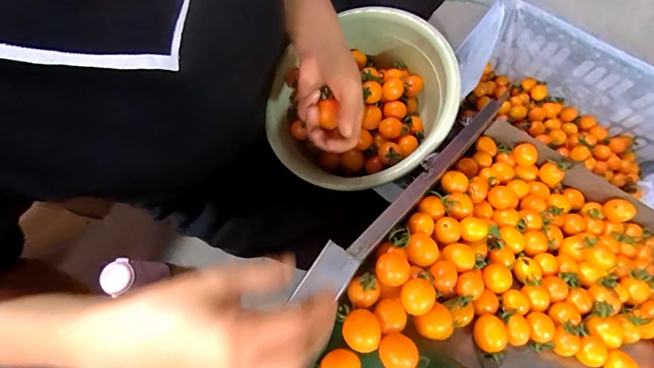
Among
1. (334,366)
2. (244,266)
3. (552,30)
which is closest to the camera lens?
(244,266)

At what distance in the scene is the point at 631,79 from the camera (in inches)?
23.87

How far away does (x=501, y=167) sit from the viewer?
477mm

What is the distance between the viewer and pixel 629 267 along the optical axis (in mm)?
418

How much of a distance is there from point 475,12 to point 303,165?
0.88m

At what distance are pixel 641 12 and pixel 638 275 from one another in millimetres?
952

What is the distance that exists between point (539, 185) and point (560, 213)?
0.154 feet

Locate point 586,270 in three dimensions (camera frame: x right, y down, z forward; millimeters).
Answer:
(314, 105, 404)

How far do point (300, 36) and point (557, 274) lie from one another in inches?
15.89

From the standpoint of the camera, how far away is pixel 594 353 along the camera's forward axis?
1.151 feet

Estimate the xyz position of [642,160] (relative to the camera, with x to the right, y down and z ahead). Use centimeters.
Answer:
(68.6, -5.0, 72.3)

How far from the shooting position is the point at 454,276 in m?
0.34

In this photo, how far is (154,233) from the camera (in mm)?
906

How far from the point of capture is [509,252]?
0.40 m

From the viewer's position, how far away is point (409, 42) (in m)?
0.48

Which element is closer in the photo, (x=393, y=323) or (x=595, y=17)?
(x=393, y=323)

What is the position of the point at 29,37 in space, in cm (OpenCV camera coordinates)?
(-14.8, -7.3, 17.7)

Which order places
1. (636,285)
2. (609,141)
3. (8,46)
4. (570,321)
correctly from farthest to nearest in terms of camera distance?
(609,141) → (636,285) → (570,321) → (8,46)

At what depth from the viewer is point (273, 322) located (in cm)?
20.9

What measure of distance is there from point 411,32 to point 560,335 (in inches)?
16.17

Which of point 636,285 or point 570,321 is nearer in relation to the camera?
point 570,321

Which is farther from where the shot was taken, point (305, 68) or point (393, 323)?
point (305, 68)

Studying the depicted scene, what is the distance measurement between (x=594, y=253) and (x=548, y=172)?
11.9 centimetres
